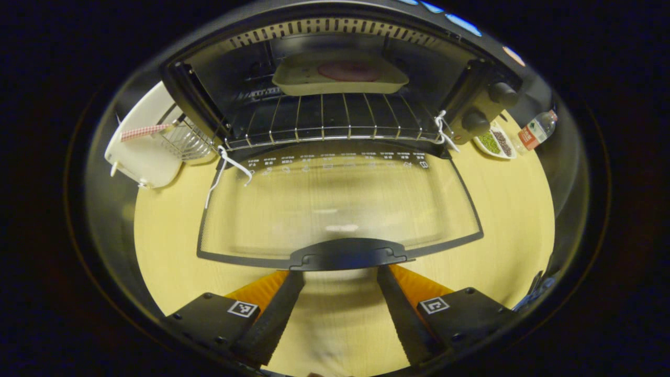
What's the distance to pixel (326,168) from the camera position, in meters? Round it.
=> 0.20
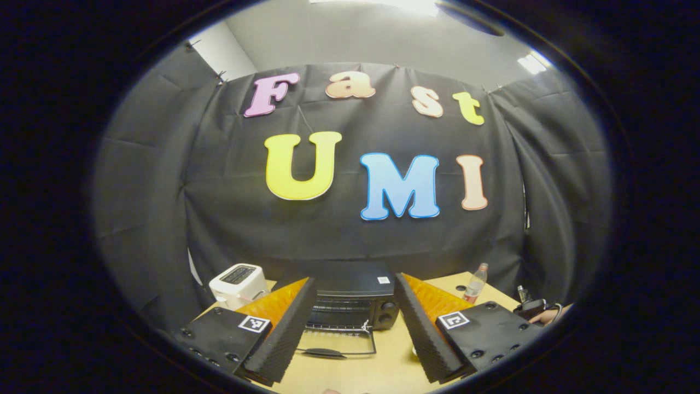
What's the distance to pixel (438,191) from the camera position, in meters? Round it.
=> 0.72
